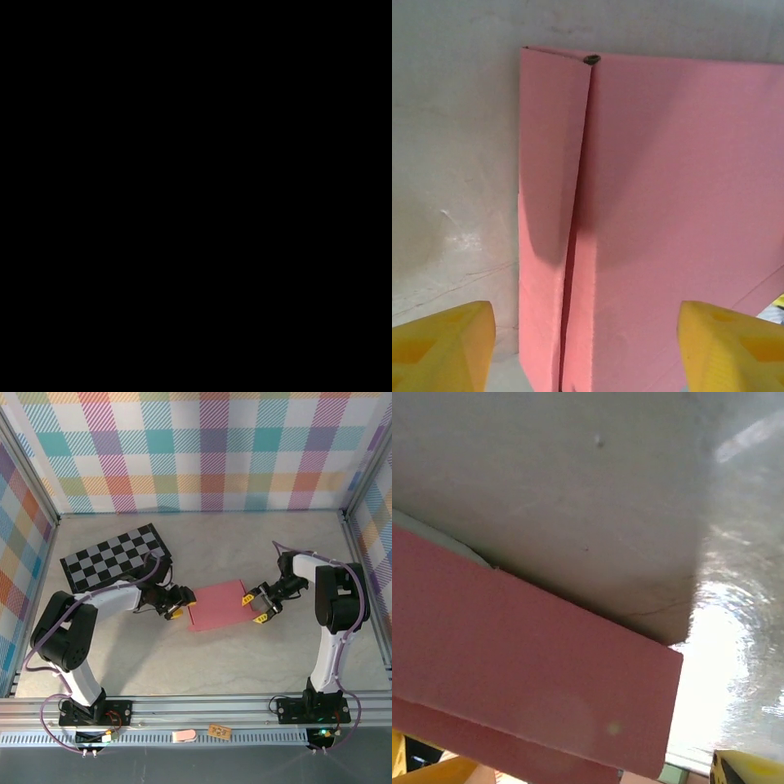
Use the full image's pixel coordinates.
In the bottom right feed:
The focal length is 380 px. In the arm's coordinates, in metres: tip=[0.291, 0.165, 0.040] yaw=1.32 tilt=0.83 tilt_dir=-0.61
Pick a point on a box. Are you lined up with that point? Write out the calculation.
Box: pixel (483, 654)
Going straight down, the gripper lands at: (639, 661)
Error right in the image ~ -0.026 m
Error up in the image ~ 0.034 m
Image right, in the arm's axes = (cos(yaw), sin(yaw)) = (cos(1.32), sin(1.32)) = (0.248, 0.969)
Image up, in the arm's axes = (-sin(yaw), cos(yaw)) = (-0.969, 0.248)
Move = error right * image right + error up * image up = -0.026 * (0.248, 0.969) + 0.034 * (-0.969, 0.248) = (-0.039, -0.017) m
Target = tip + move = (0.291, 0.165) + (-0.039, -0.017) = (0.252, 0.148) m
Length of the move = sqrt((-0.039)**2 + (-0.017)**2) = 0.043 m
Lined up (within 0.02 m)? 0.043 >= 0.02, so no
